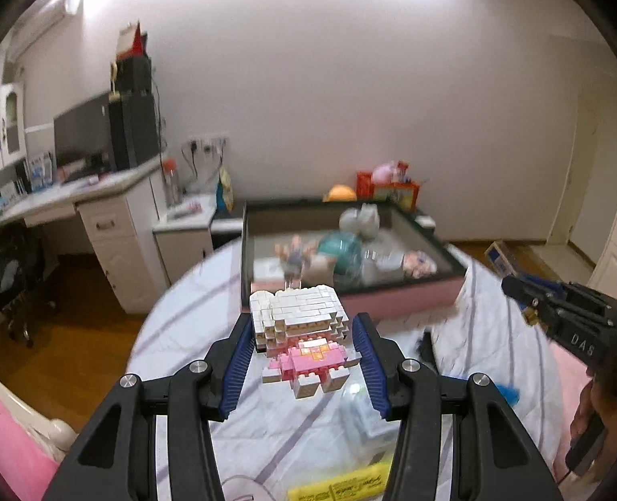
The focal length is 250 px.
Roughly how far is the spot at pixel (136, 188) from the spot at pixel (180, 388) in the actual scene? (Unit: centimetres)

110.4 cm.

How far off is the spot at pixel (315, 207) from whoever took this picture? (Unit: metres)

0.433 m.

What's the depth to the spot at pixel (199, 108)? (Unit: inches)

42.3 in.

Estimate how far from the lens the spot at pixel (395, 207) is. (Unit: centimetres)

44.4 cm.

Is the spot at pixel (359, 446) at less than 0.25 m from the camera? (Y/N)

Y.

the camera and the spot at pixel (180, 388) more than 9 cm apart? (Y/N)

N.

